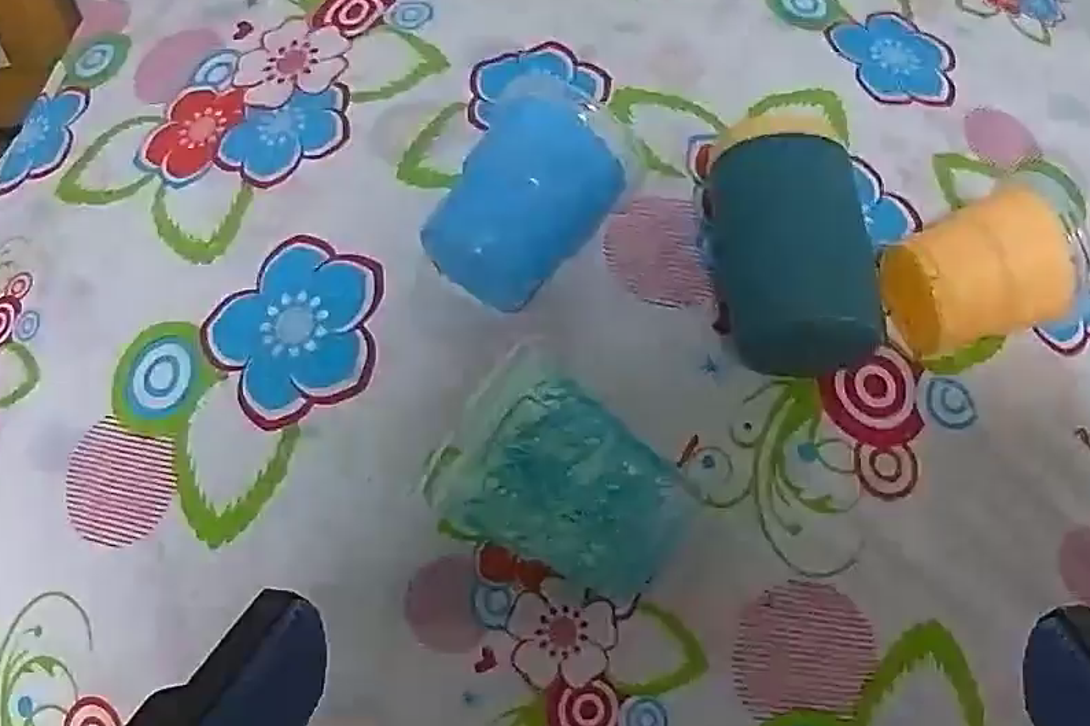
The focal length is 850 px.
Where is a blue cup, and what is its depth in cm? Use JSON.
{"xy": [541, 183], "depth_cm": 33.3}
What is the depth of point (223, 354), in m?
0.337
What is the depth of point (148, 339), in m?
0.335
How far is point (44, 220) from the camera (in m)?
0.356
